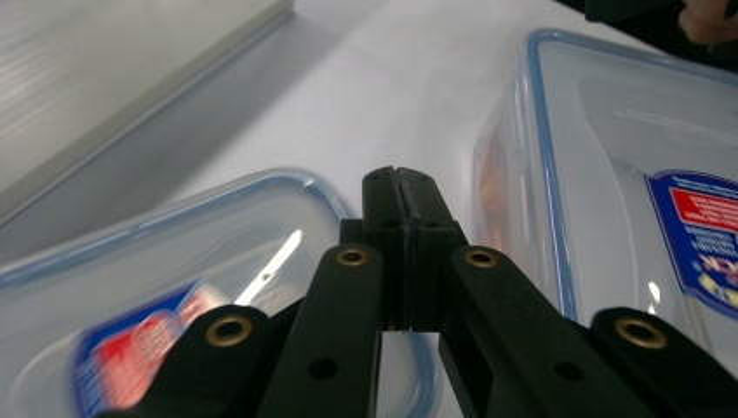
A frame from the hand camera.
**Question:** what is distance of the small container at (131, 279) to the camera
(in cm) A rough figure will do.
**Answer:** approximately 15 centimetres

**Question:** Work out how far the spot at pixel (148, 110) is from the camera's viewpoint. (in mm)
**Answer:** approximately 186 millimetres

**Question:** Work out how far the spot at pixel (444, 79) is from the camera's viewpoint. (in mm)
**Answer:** approximately 246 millimetres

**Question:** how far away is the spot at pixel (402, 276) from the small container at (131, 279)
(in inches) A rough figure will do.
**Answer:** approximately 5 inches

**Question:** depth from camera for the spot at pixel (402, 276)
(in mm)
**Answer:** approximately 85 millimetres

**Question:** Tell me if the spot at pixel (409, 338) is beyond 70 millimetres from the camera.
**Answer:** yes

